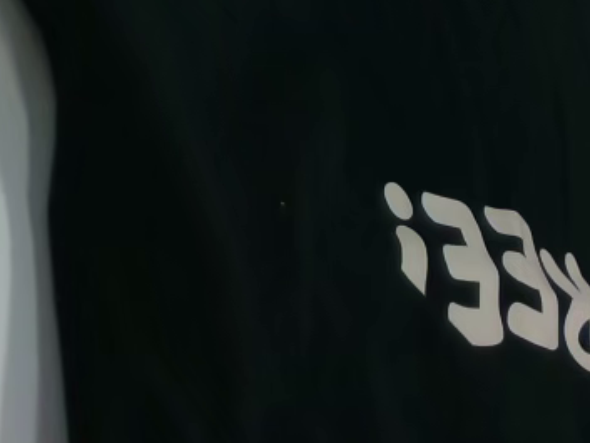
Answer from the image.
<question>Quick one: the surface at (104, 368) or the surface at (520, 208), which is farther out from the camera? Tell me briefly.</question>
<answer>The surface at (520, 208), by depth.</answer>
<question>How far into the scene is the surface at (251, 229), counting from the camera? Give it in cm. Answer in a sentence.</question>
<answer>The depth is 24.7 cm.</answer>
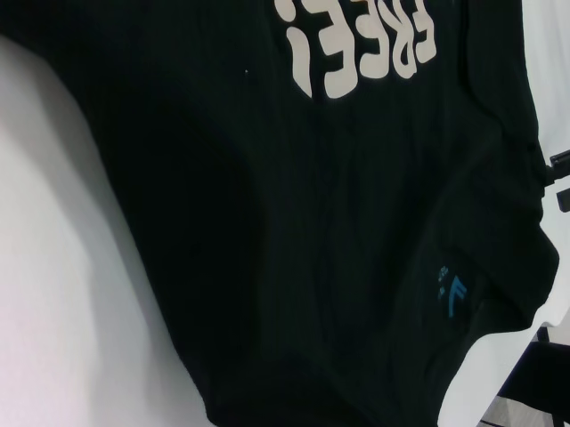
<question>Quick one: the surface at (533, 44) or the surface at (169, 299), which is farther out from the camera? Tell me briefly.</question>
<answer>The surface at (533, 44), by depth.</answer>
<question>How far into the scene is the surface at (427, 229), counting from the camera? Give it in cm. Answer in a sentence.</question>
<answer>The depth is 30.8 cm.</answer>
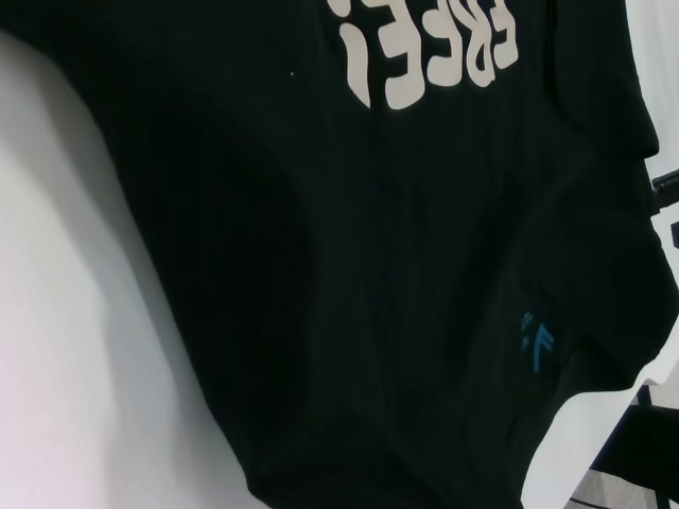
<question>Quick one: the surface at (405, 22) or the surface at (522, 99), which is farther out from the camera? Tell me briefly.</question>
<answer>The surface at (522, 99), by depth.</answer>
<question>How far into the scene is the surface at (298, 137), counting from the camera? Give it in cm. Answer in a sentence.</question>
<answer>The depth is 17.7 cm.</answer>
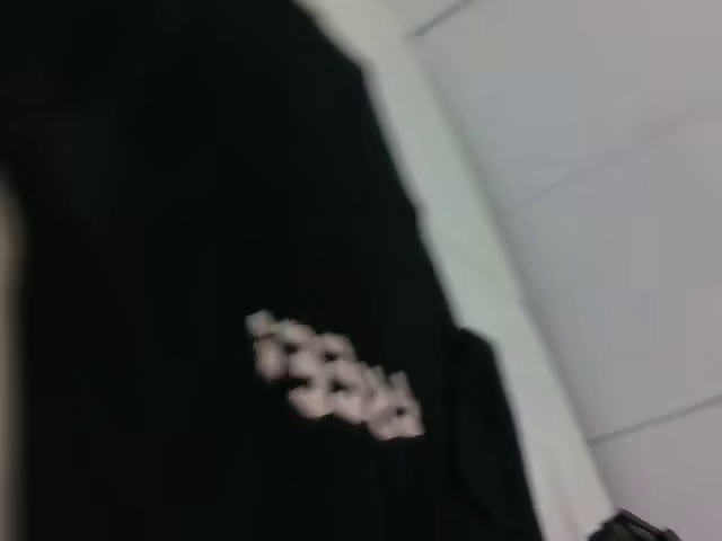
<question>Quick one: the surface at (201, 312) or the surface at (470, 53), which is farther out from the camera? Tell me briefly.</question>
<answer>The surface at (470, 53), by depth.</answer>
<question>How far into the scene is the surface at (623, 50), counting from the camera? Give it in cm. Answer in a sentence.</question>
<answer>The depth is 101.5 cm.</answer>
